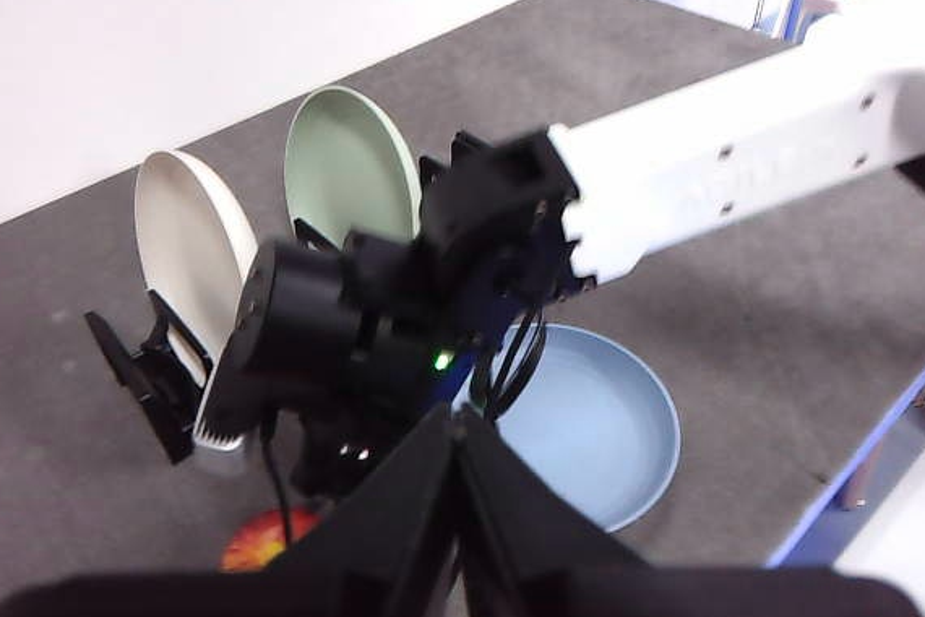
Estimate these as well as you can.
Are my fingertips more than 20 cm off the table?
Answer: yes
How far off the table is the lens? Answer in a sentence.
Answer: The camera is at 48.0 cm.
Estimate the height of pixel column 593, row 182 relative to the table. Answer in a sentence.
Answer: It's 28.8 cm up.
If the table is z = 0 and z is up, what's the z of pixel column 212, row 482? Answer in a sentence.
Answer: Its height is 0.0 cm.
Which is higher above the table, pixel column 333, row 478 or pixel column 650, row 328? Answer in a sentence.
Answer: It's pixel column 333, row 478.
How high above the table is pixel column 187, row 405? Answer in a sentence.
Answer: Its height is 1.7 cm.
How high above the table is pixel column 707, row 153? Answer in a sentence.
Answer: Its height is 29.2 cm.
